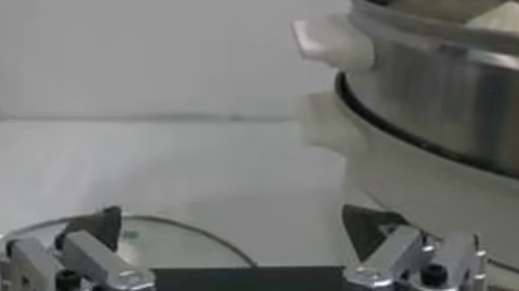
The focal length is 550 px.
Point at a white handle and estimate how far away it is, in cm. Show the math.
Location: (331, 42)
Endpoints: (298, 43), (372, 43)
Apparent size = 372 - 298 = 74 px
Real size ≈ 4.6 cm
Distance = focal length × real size / apparent size = 550 × 4.6 / 74 = 34.2 cm
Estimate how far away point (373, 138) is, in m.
0.346
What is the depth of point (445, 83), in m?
0.291
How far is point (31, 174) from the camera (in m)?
0.594
